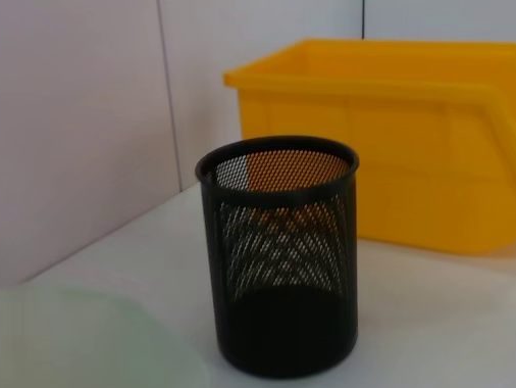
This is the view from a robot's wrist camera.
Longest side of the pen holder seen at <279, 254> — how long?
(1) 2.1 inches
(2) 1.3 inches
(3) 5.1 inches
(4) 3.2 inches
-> (3)
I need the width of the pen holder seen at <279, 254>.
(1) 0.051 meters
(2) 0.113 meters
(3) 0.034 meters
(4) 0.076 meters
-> (4)
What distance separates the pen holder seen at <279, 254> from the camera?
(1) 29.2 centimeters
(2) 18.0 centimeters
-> (1)
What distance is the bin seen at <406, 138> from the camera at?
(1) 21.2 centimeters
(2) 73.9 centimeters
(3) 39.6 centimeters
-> (3)
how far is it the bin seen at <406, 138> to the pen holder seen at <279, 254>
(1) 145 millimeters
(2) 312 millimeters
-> (1)
